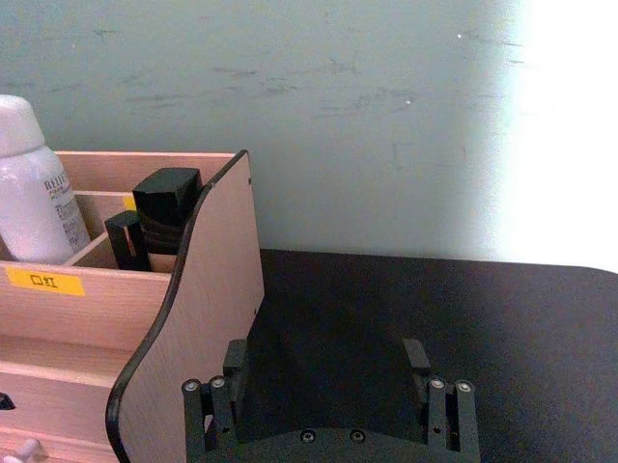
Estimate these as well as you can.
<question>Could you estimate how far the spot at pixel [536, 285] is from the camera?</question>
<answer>34.4 cm</answer>
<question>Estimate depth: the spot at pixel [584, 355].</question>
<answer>27.6 cm</answer>
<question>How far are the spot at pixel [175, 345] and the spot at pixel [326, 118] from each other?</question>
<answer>24.6 cm</answer>
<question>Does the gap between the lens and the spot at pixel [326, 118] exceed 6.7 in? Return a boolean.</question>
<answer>True</answer>
